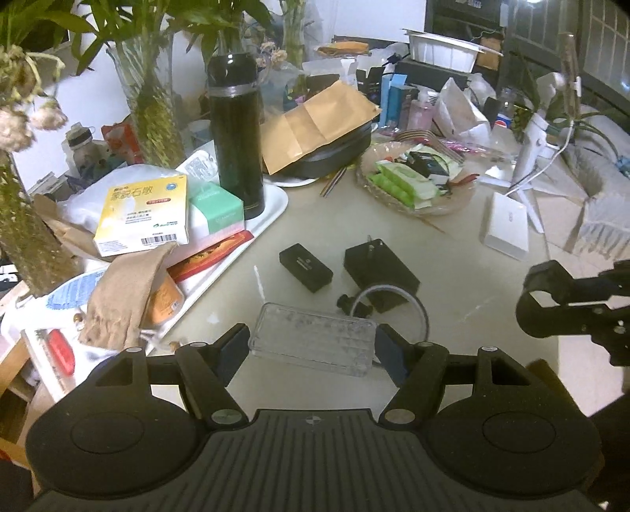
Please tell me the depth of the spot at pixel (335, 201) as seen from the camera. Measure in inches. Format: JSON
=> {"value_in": 18.7}
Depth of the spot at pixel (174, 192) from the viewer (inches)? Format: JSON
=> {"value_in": 12.4}
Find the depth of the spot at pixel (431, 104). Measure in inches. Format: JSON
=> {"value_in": 24.5}
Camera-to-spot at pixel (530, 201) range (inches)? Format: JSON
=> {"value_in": 20.0}
